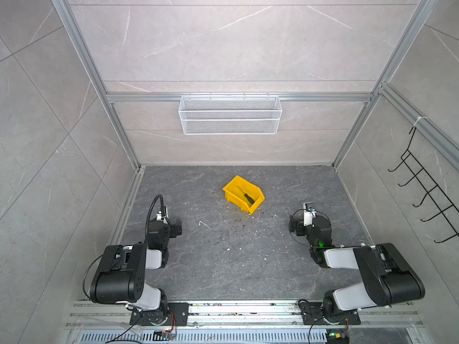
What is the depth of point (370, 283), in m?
0.468
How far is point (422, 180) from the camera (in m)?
0.738
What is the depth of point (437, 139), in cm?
65.5
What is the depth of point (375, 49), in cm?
81.5
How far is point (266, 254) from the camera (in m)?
0.896
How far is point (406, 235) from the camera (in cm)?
76.3
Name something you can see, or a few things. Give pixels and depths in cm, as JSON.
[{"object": "white wire mesh basket", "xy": [192, 110], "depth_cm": 94.2}]
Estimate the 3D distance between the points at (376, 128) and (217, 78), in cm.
75.6
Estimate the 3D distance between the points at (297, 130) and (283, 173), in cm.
25.2
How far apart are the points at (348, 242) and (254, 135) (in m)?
0.685
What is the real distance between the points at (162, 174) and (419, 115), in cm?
115.0
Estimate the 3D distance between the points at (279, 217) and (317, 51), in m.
0.718
